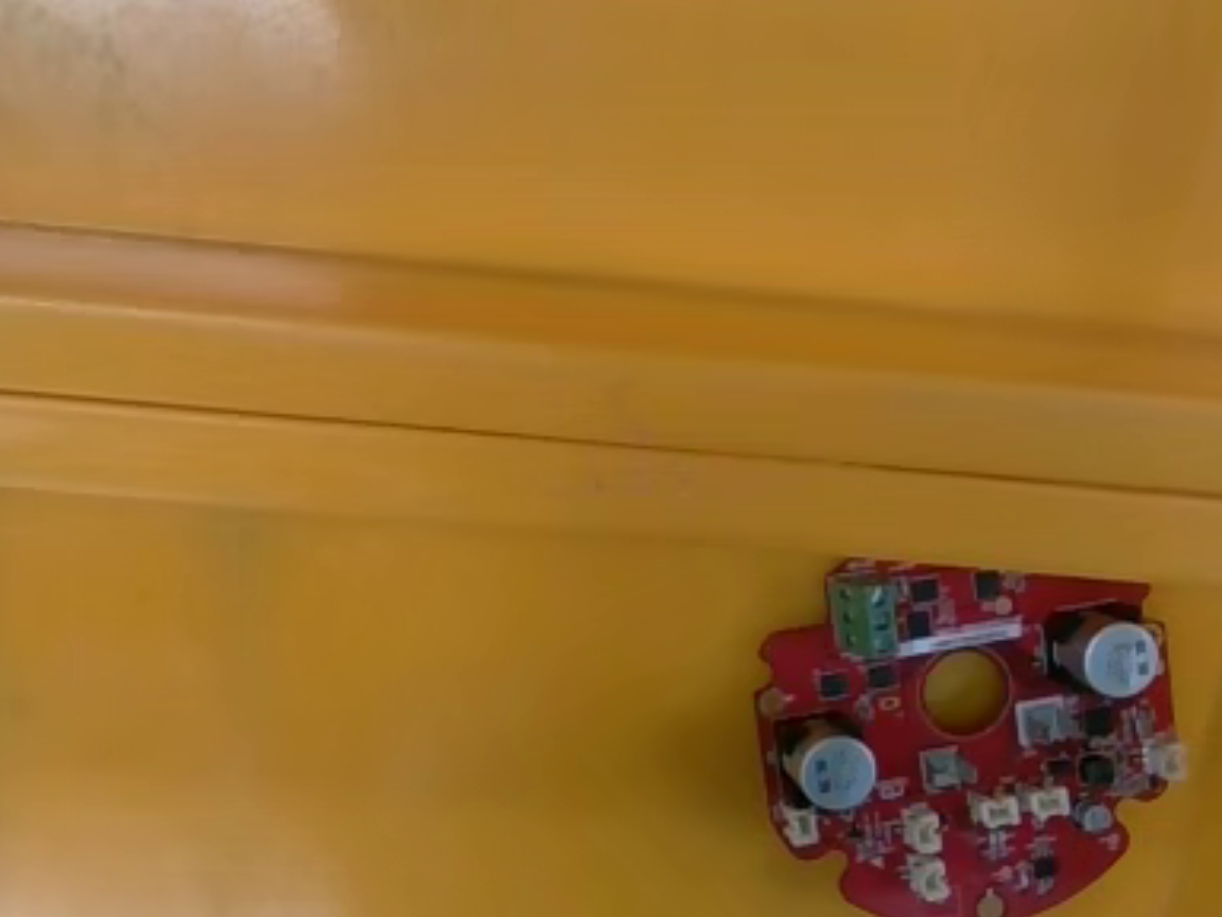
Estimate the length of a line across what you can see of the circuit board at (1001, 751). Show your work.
True size ≈ 9.2 cm
Opposite edges: (759, 734), (1181, 764)
Size in the image = √((1181 − 759)² + (764 − 734)²) = 423 px
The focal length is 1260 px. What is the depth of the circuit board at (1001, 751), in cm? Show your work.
Depth = focal length × true size / size in the image = 1260 × 9.2 / 423 = 27.4 cm
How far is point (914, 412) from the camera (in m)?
0.195
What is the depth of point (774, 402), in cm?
19.4
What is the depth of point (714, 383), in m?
0.193
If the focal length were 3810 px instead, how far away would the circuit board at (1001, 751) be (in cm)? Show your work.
Depth = focal length × true size / size in the image = 3810 × 9.2 / 423 = 82.9 cm
